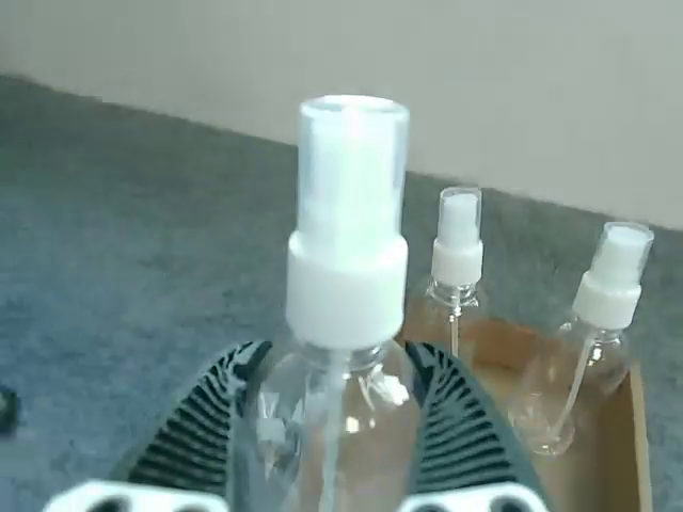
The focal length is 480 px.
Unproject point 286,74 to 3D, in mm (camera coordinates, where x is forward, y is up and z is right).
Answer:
(461, 175, -64)

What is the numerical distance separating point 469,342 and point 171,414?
18.5cm

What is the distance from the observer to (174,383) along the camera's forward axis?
0.302 metres

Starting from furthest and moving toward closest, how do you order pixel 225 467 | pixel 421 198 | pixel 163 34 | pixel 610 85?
1. pixel 163 34
2. pixel 421 198
3. pixel 610 85
4. pixel 225 467

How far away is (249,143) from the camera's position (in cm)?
50.7

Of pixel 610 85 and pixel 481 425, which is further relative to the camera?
pixel 610 85

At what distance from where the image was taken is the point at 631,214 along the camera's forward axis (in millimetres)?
416

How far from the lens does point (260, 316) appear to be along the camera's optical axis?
13.38 inches

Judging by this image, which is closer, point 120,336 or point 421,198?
point 120,336

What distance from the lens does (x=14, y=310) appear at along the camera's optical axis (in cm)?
34.3

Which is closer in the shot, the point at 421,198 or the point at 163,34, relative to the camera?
the point at 421,198

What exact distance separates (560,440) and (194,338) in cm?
23.3

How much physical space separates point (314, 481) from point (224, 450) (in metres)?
0.020

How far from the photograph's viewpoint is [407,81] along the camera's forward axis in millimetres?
420

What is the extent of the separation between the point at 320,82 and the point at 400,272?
15.68 inches

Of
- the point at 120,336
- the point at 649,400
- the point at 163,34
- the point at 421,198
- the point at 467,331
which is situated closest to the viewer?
the point at 467,331

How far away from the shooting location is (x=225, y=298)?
0.352m

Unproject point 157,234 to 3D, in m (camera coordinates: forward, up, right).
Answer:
(0.402, 0.019, -0.164)

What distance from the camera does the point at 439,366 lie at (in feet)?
0.335

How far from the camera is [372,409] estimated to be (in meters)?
0.093

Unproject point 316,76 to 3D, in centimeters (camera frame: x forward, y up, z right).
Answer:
(45.0, 16.8, -3.5)

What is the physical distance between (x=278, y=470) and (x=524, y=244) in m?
0.342
